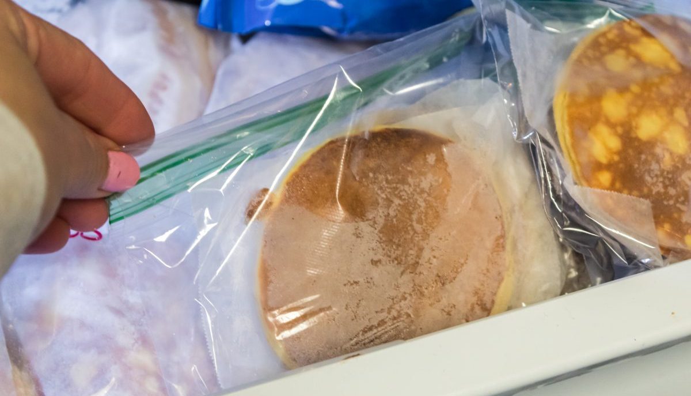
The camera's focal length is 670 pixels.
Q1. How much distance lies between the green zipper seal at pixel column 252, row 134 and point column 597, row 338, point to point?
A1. About 15.4 centimetres, straight-line.

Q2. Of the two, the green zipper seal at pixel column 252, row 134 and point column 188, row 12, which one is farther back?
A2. Point column 188, row 12 is further away.

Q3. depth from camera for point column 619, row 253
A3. That's 25.3 centimetres.

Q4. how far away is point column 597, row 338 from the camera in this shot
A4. Looks like 21.0 centimetres.

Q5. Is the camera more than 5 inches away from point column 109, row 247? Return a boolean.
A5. true

